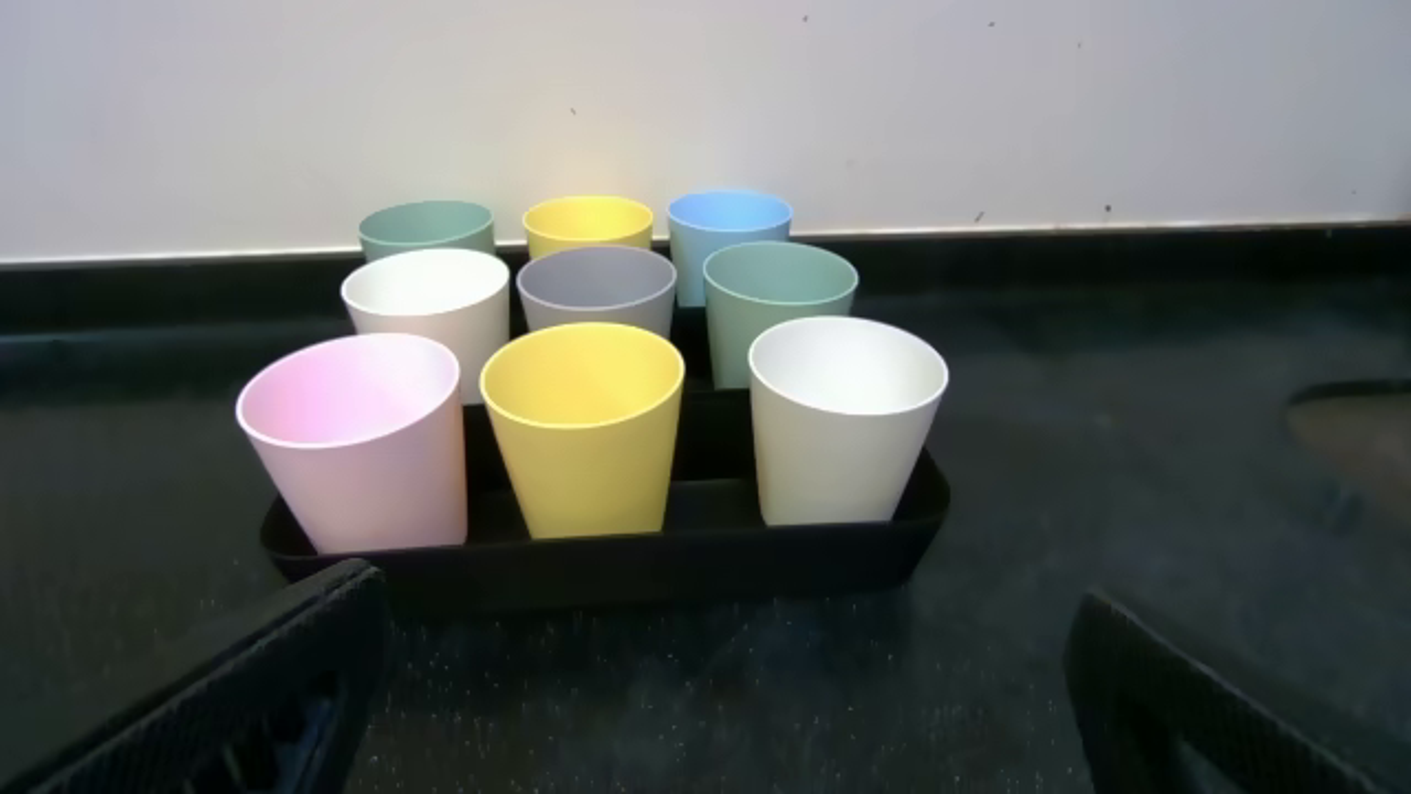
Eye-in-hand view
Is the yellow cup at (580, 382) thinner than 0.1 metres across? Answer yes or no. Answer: yes
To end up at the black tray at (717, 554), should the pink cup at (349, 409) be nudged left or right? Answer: right
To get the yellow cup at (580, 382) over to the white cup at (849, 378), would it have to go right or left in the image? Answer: right
